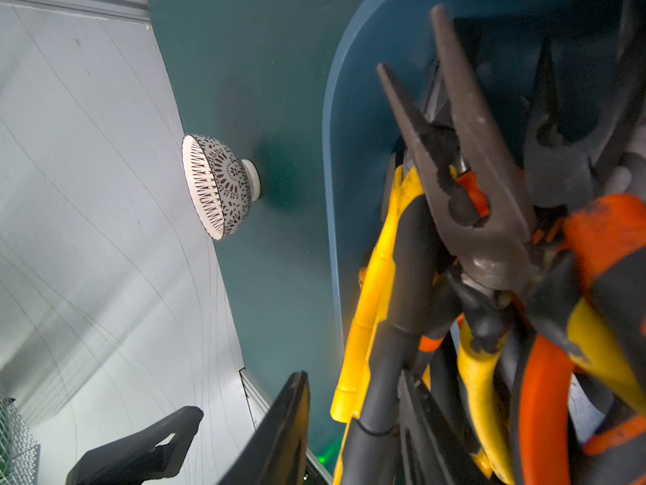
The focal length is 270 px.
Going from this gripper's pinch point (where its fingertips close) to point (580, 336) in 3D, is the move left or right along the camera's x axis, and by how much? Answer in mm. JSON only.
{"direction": "right", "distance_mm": 54}

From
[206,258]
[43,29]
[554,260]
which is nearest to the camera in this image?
[554,260]

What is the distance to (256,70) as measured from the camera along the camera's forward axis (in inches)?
11.30

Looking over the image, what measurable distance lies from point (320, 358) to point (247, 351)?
309 millimetres

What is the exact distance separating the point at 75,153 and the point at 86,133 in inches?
1.35

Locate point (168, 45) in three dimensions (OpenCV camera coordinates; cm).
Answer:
(-25.4, -30.4, 46.8)

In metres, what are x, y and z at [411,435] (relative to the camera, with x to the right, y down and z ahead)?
(0.021, 0.042, 0.063)

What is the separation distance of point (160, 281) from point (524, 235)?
63.4 centimetres

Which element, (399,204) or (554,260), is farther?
(399,204)

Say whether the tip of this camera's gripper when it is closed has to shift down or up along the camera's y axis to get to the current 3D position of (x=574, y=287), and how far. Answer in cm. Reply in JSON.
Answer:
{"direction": "up", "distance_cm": 3.8}

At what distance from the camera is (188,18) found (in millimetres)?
379

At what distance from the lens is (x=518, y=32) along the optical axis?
0.346ft

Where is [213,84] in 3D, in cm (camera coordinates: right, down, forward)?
(-14.6, -20.0, 37.8)

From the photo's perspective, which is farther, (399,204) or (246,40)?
(246,40)

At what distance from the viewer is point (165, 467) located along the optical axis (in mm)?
220

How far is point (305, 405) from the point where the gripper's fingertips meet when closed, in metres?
0.015

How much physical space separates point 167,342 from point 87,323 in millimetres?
139

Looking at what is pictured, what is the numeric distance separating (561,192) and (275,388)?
54.1 centimetres

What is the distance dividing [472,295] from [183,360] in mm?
693

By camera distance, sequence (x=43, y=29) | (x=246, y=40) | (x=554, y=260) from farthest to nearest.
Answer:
(x=43, y=29) → (x=246, y=40) → (x=554, y=260)

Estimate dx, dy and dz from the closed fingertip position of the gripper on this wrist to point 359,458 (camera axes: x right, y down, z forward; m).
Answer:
(0.004, 0.022, 0.001)

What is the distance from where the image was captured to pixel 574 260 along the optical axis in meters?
0.061

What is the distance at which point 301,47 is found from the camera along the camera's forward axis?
8.83 inches

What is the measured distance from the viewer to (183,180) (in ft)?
1.837

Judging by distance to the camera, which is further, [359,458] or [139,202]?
[139,202]

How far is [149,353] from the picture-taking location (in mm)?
594

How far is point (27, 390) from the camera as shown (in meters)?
0.497
